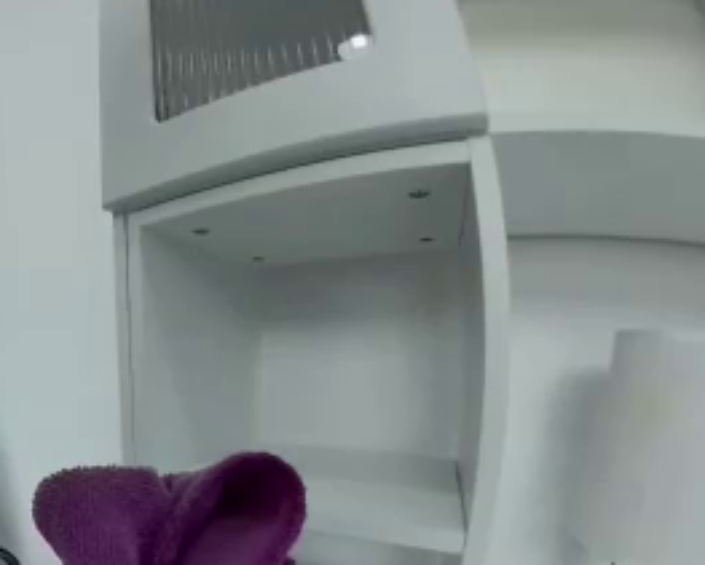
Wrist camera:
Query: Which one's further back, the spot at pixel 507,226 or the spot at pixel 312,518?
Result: spot at pixel 507,226
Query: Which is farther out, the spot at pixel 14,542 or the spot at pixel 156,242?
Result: spot at pixel 14,542
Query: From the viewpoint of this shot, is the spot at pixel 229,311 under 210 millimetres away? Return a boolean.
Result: false
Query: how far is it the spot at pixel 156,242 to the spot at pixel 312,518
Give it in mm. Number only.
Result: 270
